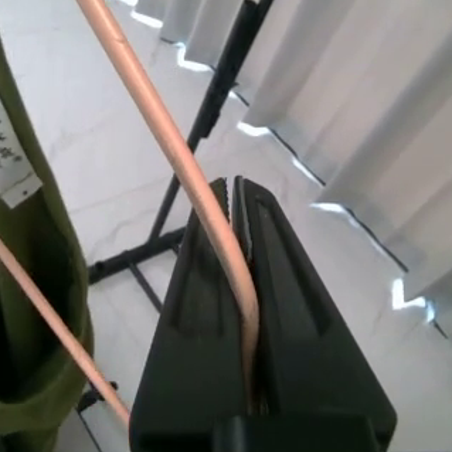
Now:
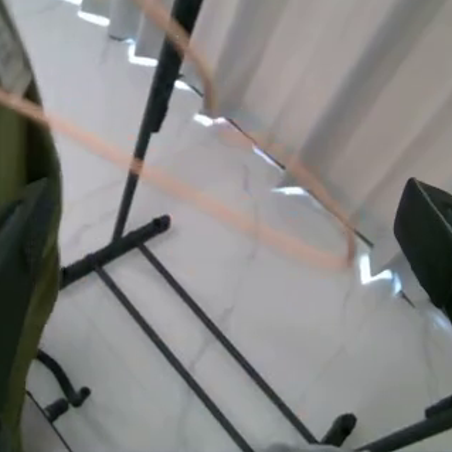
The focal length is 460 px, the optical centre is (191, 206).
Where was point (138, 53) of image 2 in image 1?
[187, 57]
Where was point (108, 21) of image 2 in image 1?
[161, 24]
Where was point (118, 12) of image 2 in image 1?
[172, 15]
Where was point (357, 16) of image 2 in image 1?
[416, 37]
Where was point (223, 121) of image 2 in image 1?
[266, 131]
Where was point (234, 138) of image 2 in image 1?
[275, 149]
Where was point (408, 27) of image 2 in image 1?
out of view
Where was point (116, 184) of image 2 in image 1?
[158, 185]
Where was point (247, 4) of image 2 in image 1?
[302, 17]
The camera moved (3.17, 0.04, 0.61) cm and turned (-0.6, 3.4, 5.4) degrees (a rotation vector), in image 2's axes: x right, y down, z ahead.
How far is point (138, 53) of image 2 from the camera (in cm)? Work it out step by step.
Match in image 1: (187, 57)
Lens distortion: small
With the camera's turn undone = (187, 57) rotated by (0.6, -3.4, -5.4) degrees = (145, 54)
Shift in x = 145 - 138 = 7 px, too small to triangulate
Estimated depth: about 185.5 cm
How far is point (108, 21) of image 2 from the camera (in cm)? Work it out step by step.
Match in image 1: (161, 24)
Lens distortion: small
With the camera's turn undone = (161, 24) rotated by (0.6, -3.4, -5.4) degrees = (116, 22)
Shift in x = 116 - 108 = 8 px, too small to triangulate
Estimated depth: about 191.0 cm
